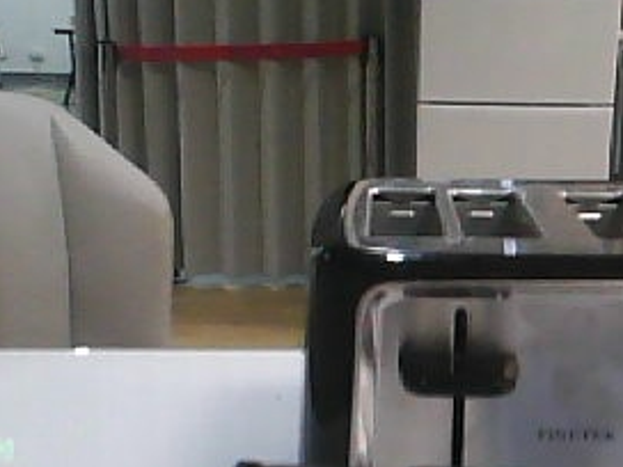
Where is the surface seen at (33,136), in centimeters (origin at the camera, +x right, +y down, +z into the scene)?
(-40.1, -13.9, 166.8)

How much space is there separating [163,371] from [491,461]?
1.394 ft

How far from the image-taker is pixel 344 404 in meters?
0.515

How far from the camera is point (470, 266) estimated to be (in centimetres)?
50.2

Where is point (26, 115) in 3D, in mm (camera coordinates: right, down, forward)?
(-412, -170, 1679)

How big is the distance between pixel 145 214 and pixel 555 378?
1210 mm

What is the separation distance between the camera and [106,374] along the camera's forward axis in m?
0.887

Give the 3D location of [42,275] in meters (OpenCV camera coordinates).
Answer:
(-0.390, 0.063, 1.664)

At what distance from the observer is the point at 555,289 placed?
0.498 m

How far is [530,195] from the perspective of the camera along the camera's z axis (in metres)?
0.662

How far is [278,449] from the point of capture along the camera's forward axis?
73.3cm

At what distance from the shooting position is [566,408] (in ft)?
1.672

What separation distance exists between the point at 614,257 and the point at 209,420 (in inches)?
14.78

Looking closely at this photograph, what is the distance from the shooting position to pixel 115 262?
1.672m

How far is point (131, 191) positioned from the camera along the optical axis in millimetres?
1659
